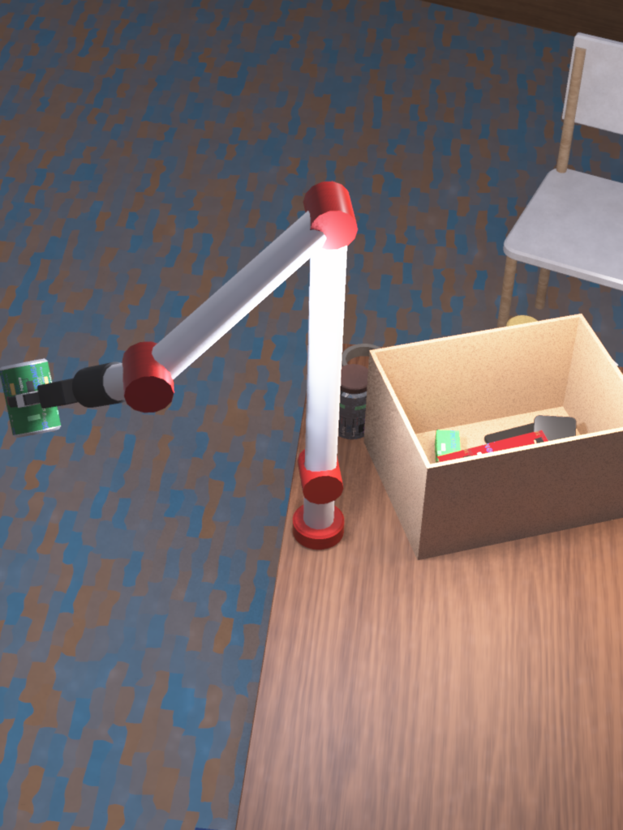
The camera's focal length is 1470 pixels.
- how far away is the can @ column 27, row 383 from the jar @ column 352, row 401
- 0.65 meters
- Distance of point column 276, row 555 from the lens?
- 3.50 meters
- How far off is point column 126, row 383 from whoever took this picture?
- 1.99 meters
- What's the z-distance of the can @ column 27, row 383 from the camera?
- 2.22 meters
- For point column 457, row 274 and the jar @ column 352, row 401, whose distance to the camera is larger?
- Point column 457, row 274
